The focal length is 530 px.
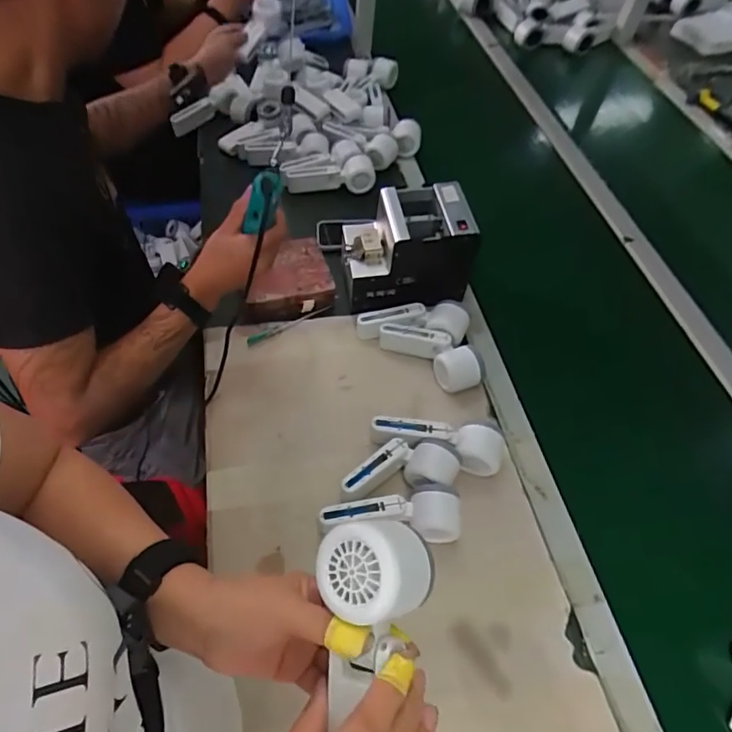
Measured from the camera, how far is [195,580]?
0.33 metres

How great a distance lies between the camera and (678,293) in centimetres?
95.6

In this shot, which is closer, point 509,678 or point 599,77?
point 509,678

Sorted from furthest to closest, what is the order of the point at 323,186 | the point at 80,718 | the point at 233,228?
1. the point at 323,186
2. the point at 233,228
3. the point at 80,718

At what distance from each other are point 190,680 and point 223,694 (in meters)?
0.04

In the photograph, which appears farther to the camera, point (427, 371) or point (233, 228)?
point (427, 371)

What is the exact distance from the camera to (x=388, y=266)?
79.8 cm

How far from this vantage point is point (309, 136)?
1.01m

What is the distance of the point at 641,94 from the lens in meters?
1.58

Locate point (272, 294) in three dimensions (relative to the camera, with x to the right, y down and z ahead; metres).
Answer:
(-0.146, -0.109, 0.800)

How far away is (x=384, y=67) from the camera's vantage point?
44.90 inches

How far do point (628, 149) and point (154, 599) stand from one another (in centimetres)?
188.9

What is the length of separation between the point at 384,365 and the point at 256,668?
503 millimetres

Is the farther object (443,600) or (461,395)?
(461,395)

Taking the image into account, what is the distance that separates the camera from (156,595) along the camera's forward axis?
32.8 cm

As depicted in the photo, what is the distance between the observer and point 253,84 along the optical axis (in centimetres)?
108.8

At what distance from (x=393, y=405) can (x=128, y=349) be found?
365mm

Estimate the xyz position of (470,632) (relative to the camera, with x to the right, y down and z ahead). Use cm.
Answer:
(11.1, 29.4, 60.0)

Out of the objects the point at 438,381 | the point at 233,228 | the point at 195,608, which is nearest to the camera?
the point at 195,608

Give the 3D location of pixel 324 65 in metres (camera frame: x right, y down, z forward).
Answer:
(-0.096, -0.640, 1.148)

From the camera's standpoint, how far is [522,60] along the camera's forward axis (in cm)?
137.5

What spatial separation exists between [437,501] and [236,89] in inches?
35.82

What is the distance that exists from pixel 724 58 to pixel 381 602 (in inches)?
58.91
